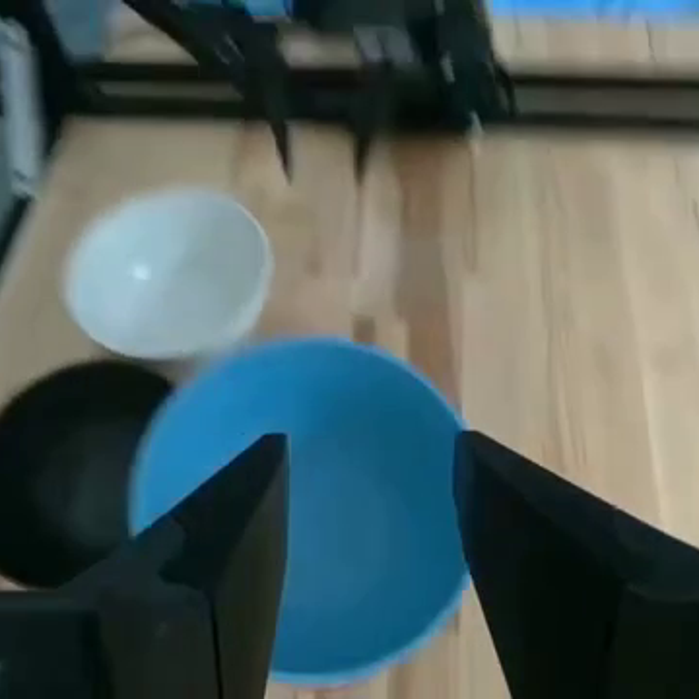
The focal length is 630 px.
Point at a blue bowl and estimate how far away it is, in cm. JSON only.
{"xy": [317, 389], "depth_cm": 31.4}
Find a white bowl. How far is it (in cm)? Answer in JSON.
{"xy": [171, 259], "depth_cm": 51.8}
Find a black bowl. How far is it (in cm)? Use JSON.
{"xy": [55, 457], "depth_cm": 44.2}
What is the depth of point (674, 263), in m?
0.534
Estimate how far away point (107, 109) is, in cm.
66.3
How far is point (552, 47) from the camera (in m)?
0.670
